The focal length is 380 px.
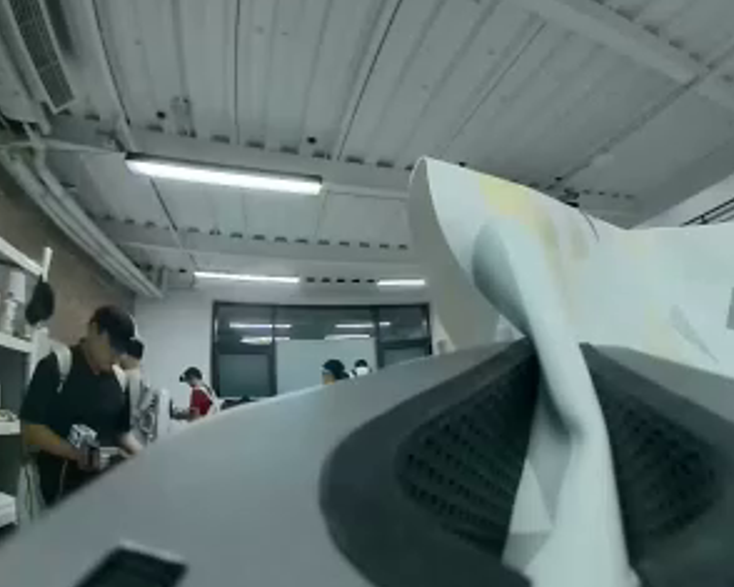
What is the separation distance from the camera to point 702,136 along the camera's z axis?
2228 mm

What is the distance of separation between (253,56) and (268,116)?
1.745ft

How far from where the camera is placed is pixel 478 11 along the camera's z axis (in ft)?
4.79

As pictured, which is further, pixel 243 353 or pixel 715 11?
pixel 243 353

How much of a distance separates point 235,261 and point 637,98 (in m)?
4.47

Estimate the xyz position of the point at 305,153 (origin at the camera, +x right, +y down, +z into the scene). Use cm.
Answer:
(-50.1, -100.0, 287.4)

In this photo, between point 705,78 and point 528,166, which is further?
point 528,166

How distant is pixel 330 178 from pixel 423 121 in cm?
85.0

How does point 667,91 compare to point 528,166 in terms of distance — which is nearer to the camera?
point 667,91

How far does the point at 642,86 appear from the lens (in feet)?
5.84

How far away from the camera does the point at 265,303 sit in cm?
618.7

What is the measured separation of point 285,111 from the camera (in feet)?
7.86

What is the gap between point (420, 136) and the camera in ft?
8.49

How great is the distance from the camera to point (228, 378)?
603.9 centimetres

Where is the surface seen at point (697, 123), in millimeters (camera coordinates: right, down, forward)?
(2655, -1291, 2066)

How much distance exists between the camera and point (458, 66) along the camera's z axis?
185.9cm

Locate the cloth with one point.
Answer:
(577, 525)

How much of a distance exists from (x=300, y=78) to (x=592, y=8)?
167.9 cm
